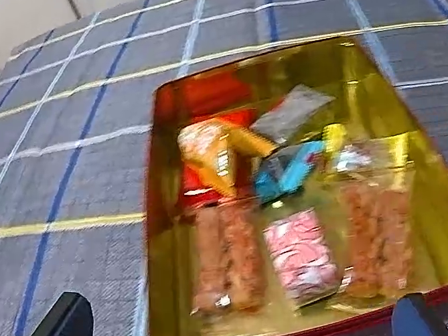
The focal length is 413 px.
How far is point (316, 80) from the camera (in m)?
0.355
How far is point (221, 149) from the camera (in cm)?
26.6
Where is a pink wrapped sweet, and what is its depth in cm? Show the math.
Pixel: (303, 259)
Endpoints: (274, 269), (328, 248)
Size in pixels = √((328 - 274)² + (269 - 248)²) = 58 px
Real size ≈ 3.2 cm
Distance from the camera = focal length × real size / size in pixels = 413 × 3.2 / 58 = 22.8 cm
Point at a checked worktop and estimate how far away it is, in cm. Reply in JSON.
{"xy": [45, 198], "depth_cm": 35.7}
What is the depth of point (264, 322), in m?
0.227
